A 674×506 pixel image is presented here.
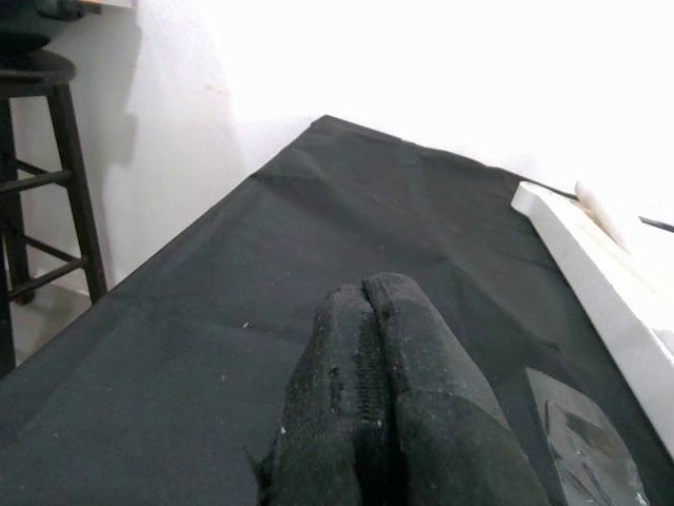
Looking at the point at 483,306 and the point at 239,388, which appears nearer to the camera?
the point at 239,388

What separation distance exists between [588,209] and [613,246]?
10.4 cm

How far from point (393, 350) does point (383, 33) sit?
30.57 inches

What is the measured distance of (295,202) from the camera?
0.404 metres

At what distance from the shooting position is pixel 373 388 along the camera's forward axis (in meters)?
0.063

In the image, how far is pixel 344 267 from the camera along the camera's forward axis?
32.3 cm

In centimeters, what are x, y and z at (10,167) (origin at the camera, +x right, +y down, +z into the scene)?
(-59.4, -15.5, 76.7)

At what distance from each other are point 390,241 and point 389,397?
0.326 metres

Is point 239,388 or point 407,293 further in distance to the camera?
point 239,388

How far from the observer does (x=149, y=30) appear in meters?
0.783

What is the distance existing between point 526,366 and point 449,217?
24.0 cm

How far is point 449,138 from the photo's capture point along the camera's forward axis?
0.798 meters

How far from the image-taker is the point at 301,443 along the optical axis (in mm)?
58

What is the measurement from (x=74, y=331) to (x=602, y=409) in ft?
0.987

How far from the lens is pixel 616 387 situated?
0.935ft

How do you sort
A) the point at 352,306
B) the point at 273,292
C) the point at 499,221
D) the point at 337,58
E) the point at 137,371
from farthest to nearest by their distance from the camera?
the point at 337,58 → the point at 499,221 → the point at 273,292 → the point at 137,371 → the point at 352,306

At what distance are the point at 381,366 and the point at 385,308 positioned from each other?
0.046ft

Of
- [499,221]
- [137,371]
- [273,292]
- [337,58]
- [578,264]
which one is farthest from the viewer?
[337,58]

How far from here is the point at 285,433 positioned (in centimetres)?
6.1

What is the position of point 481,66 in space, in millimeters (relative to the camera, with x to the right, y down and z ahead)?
(243, -321, 737)

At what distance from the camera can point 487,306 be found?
32.5cm

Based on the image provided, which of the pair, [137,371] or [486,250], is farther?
[486,250]

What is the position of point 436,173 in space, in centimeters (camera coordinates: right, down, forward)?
(14.1, -11.8, 63.3)
